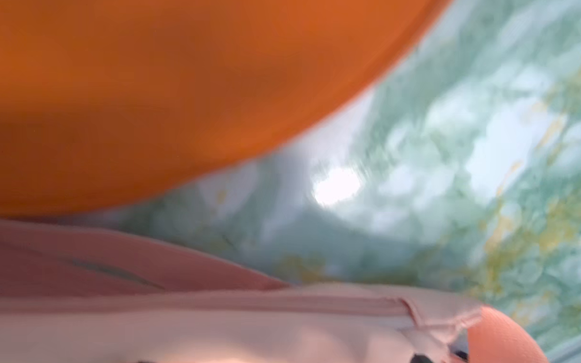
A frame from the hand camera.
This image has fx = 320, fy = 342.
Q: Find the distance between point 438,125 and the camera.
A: 0.155 meters.
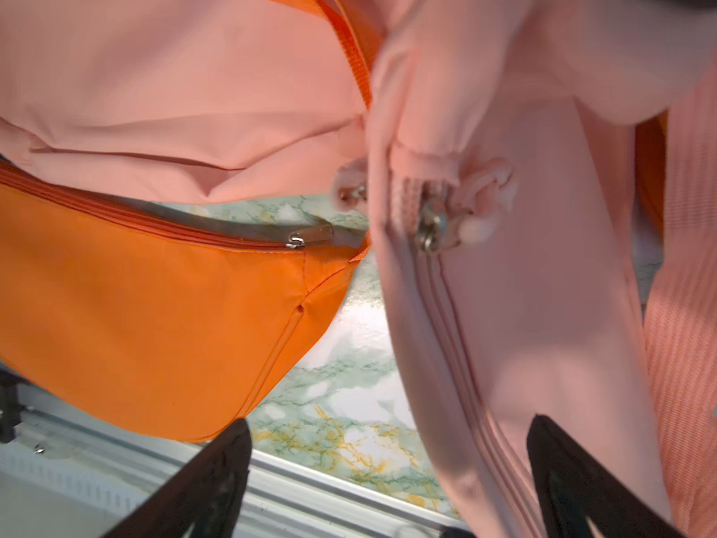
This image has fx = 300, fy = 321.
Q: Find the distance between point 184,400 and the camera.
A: 0.226 meters.
